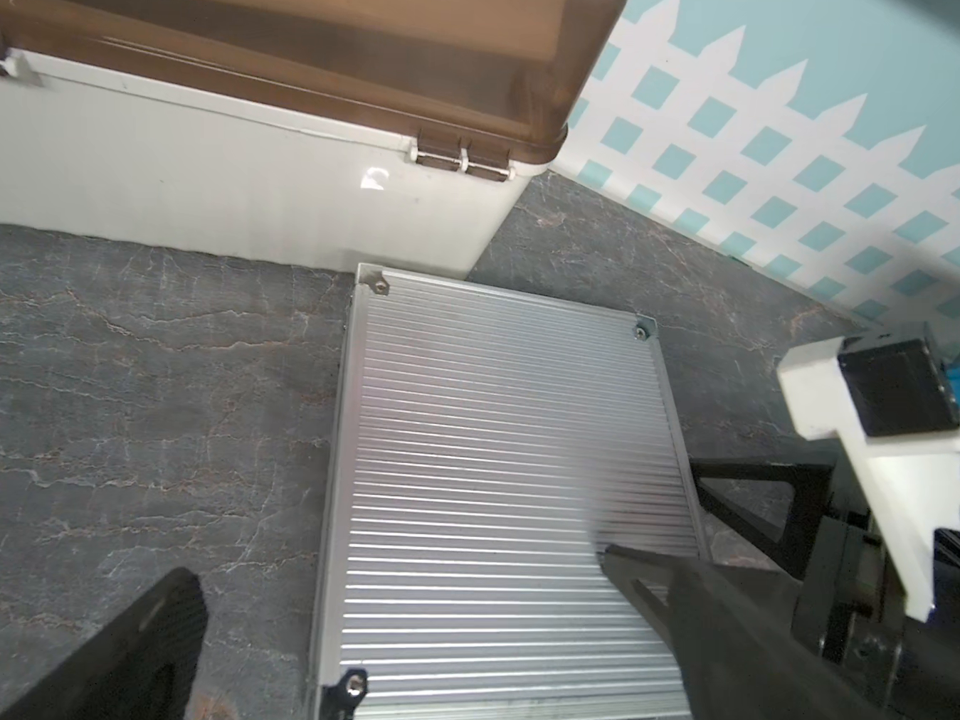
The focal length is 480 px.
Measure the gap from the fingertips to the lid.
Answer: Around 195 millimeters to the lid.
